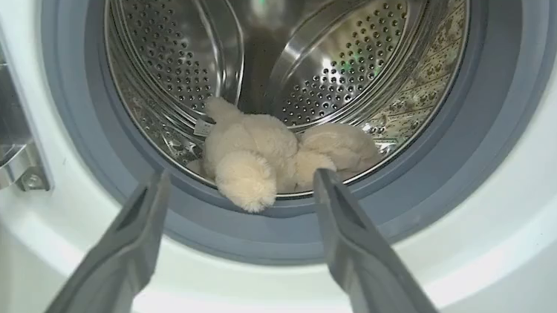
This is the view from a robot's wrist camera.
Tell me if the surface at (251, 239) is farther away than the steel drum near (297, 12). -> no
Quick sanity check: the surface at (347, 20) more than 400 mm out from the camera? -> yes
The surface at (233, 41) vs the surface at (215, 248): how much deeper into the scene is the first? Answer in mm. A rough figure will do. -> ~269 mm
